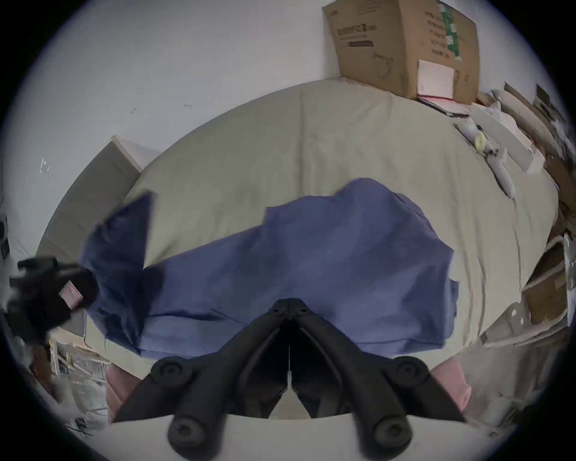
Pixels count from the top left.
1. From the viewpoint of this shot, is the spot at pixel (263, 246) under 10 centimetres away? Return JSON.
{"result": false}
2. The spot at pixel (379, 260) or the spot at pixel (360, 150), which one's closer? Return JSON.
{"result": "spot at pixel (379, 260)"}
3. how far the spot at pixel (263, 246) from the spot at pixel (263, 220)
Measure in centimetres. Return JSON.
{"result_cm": 4.5}
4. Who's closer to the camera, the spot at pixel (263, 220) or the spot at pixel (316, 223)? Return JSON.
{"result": "spot at pixel (316, 223)"}
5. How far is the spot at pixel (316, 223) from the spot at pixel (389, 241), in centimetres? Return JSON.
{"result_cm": 7.7}
